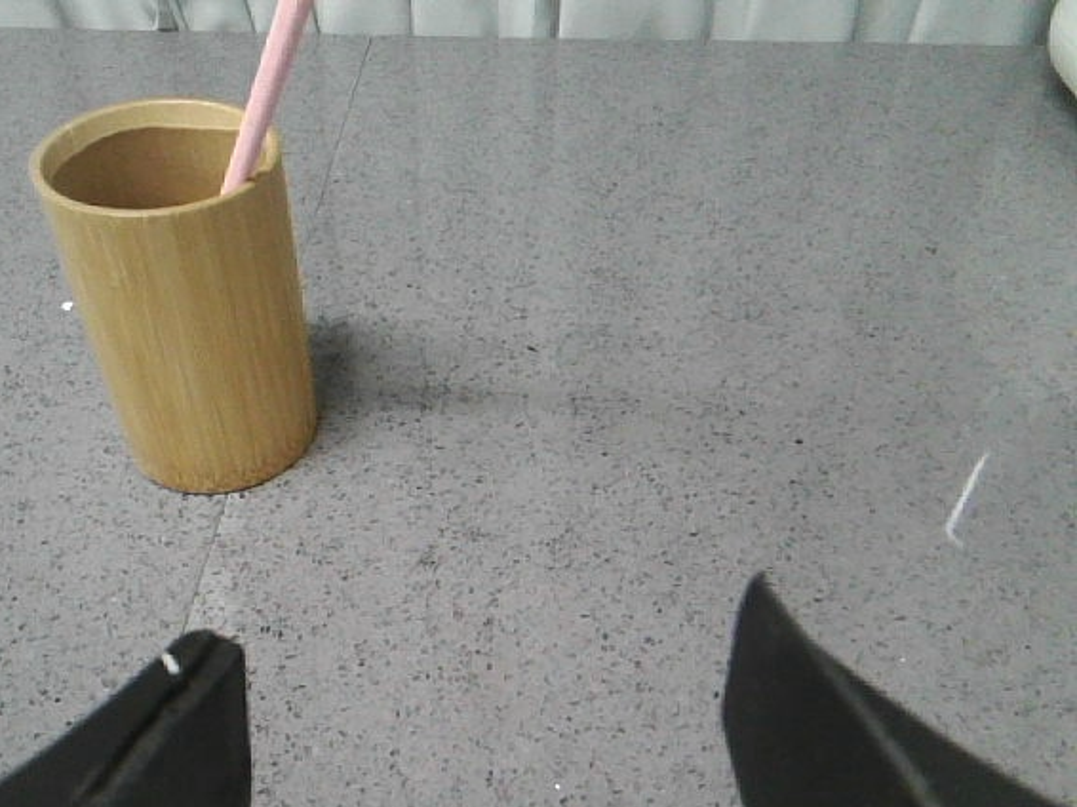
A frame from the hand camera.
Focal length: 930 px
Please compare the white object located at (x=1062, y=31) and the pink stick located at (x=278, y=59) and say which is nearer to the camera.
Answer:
the pink stick
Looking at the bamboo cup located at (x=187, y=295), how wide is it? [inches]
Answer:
3.1 in
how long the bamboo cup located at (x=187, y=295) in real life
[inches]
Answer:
5.9 in
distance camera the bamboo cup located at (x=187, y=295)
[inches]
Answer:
12.3 in
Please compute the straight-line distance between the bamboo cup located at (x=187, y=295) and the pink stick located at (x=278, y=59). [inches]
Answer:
3.3 in
